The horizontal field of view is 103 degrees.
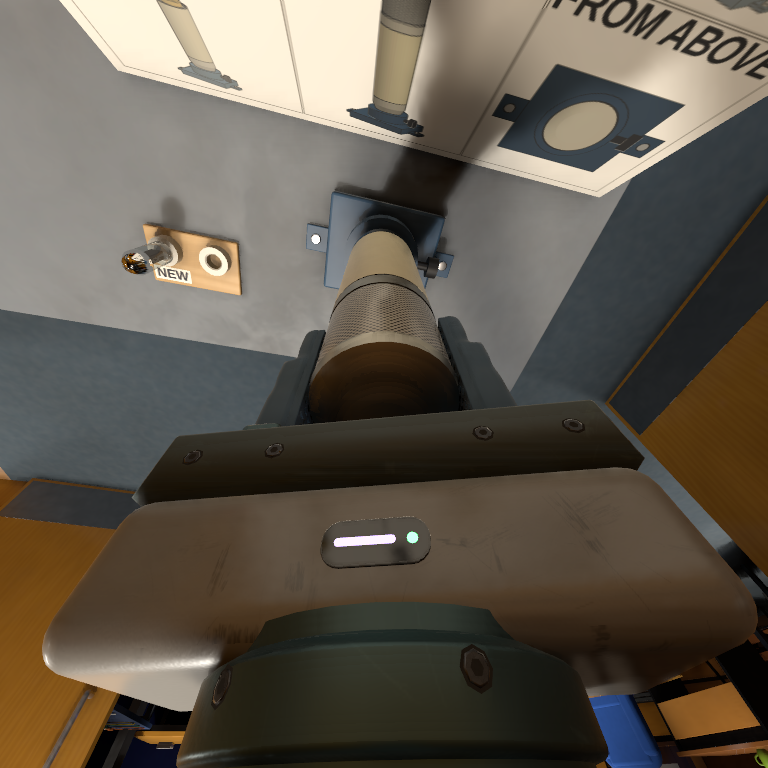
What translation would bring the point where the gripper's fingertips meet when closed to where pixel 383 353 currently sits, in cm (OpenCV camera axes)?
(0.0, 1.4, -6.4)

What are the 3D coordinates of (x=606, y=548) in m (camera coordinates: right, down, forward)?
(0.035, 0.026, 0.048)

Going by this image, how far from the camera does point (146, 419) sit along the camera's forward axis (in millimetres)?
1550

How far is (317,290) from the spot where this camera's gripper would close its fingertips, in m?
0.212

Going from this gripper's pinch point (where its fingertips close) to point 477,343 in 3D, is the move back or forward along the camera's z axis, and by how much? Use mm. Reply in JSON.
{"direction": "back", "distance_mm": 34}

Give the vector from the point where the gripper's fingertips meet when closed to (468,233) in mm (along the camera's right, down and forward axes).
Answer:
(87, -131, 147)

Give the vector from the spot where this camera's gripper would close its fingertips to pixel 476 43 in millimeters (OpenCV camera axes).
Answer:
(53, -169, 8)

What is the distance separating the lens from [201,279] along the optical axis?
0.327 meters

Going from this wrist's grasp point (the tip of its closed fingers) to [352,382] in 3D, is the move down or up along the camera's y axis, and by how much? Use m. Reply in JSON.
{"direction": "down", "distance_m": 0.023}

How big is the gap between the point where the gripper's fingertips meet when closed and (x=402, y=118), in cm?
19.5

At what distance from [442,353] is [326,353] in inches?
1.66

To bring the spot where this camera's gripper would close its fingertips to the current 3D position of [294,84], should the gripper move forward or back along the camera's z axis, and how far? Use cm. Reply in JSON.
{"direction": "forward", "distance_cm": 5.7}

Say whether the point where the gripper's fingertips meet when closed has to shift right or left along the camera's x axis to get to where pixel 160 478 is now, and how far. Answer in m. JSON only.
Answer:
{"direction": "left", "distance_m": 0.052}

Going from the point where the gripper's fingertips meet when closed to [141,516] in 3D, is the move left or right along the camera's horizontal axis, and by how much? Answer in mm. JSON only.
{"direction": "left", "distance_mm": 49}

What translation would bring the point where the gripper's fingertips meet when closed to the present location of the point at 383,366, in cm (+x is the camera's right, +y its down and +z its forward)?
(0.0, 1.8, -6.4)

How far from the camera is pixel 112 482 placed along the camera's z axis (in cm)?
185.2

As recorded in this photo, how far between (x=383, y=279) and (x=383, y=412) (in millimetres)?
74

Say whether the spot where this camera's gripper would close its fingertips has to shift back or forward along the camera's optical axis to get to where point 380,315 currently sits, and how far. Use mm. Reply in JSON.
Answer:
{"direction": "back", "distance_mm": 48}

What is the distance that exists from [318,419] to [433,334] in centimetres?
5.5

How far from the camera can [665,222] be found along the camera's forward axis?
41.12 inches
